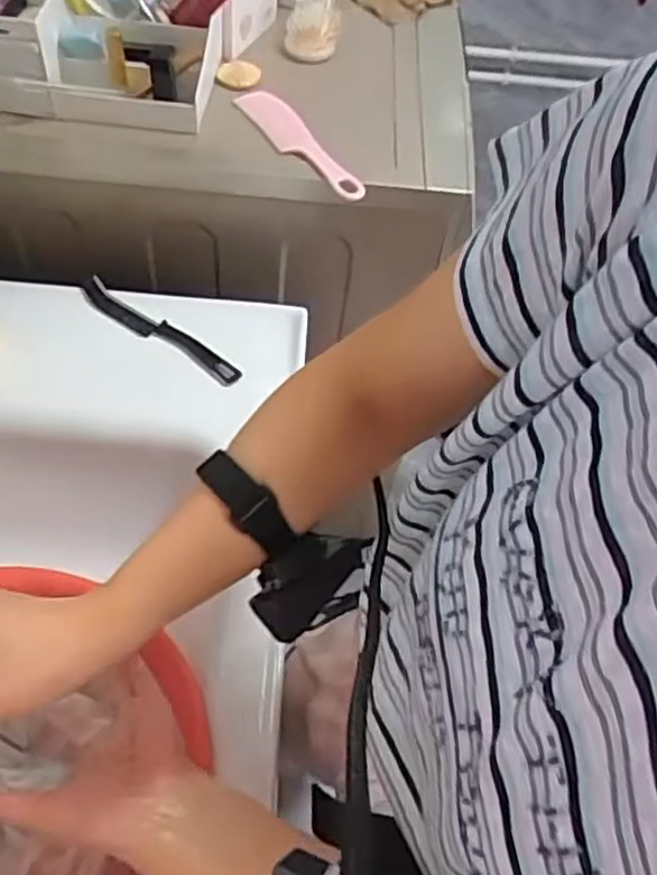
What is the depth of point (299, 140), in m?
0.81
